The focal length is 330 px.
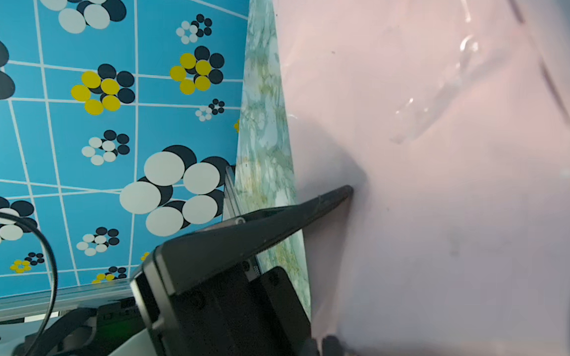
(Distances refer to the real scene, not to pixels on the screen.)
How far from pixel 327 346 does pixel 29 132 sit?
708 mm

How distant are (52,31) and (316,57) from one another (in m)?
0.59

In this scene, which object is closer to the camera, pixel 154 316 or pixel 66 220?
pixel 154 316

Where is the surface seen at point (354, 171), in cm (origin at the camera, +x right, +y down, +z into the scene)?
(2.7, -0.2, 12.2)

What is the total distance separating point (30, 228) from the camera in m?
0.70

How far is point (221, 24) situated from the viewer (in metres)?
0.62

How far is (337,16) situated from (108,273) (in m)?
0.85

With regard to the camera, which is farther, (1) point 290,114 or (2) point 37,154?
(2) point 37,154

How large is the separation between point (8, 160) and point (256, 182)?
456 mm

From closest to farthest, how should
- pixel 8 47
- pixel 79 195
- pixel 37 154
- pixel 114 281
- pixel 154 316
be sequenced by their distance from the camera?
pixel 154 316 → pixel 8 47 → pixel 37 154 → pixel 79 195 → pixel 114 281

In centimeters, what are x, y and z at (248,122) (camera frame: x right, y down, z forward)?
(-5.6, -8.9, 56.1)

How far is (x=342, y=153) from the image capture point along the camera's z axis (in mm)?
129

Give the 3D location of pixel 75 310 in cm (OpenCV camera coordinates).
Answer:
(-14.8, 8.8, 25.6)

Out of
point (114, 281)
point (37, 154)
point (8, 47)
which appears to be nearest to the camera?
point (8, 47)

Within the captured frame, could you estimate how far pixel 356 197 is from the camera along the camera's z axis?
0.12 meters

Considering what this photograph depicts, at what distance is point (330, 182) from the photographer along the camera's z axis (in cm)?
14.1

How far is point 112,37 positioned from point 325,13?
1.874ft

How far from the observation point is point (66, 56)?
579 millimetres

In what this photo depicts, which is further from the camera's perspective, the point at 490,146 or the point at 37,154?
the point at 37,154

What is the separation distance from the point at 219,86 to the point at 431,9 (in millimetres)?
642

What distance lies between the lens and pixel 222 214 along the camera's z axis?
2.699ft

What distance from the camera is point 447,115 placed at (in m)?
0.07

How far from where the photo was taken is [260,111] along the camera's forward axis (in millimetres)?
497
